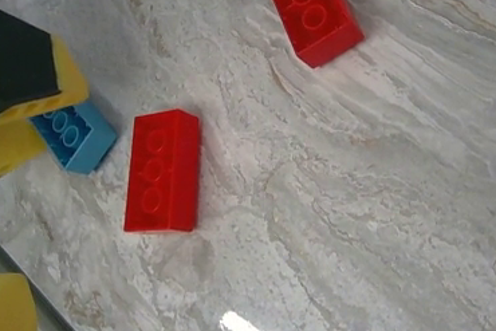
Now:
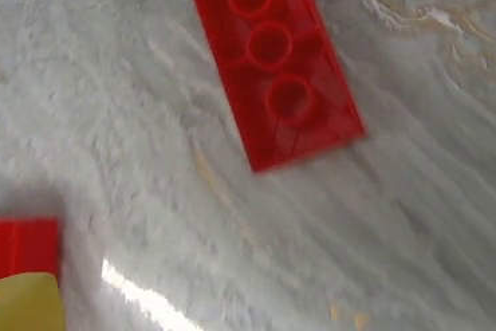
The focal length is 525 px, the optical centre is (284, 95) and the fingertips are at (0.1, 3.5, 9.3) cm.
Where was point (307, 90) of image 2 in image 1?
[323, 10]
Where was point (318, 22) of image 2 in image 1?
out of view
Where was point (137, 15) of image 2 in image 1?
[240, 6]
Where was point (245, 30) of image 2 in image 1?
out of view
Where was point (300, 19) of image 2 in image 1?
out of view
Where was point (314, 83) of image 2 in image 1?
[327, 7]
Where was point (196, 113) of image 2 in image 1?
[273, 49]
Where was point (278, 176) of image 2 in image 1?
[318, 72]
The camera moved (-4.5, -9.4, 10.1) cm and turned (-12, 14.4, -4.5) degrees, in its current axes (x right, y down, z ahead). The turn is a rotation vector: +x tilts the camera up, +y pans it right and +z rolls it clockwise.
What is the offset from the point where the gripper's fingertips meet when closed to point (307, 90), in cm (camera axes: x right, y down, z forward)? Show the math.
Match in image 1: (323, 10)
Lens distortion: small
Corrected for the turn = (323, 10) rotated by (12, -14.4, 4.5) degrees = (200, -113)
Shift in y = -113 - 90 = -203 px
Pixels from centre = -113 - 95 = -208 px
Depth = (focal length · move down - pixels from centre · move ahead) / shift = (525 · (-9.4) - (-208) · 10.1) / (-203) = (-4935 - (-2100.8)) / (-203) = -2834.2 / (-203) = 14.0 cm
Right of the camera = (x - centre x) · depth / focal length = (307 - 284) · 14.0 / 525 = 0.6 cm
Down from the camera = (y - centre y) · depth / focal length = (90 - 95) · 14.0 / 525 = -0.1 cm
Offset = (right, down, depth) - fingertips = (0.6, -0.1, 14.0) - (0.1, 3.5, 9.3) = (0.5, -3.6, 4.7) cm
Between the fingers? no
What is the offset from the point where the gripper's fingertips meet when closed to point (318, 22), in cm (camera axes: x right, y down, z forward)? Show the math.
Match in image 1: out of view, so can't triangulate
Estimated depth ≈ 14.2 cm
Right of the camera = (x - centre x) · depth / focal length = (318 - 284) · 14.2 / 525 = 0.9 cm
Down from the camera = (y - centre y) · depth / focal length = (22 - 95) · 14.2 / 525 = -2.0 cm
Offset = (right, down, depth) - fingertips = (0.9, -2.0, 14.2) - (0.1, 3.5, 9.3) = (0.8, -5.5, 4.9) cm
Between the fingers? no
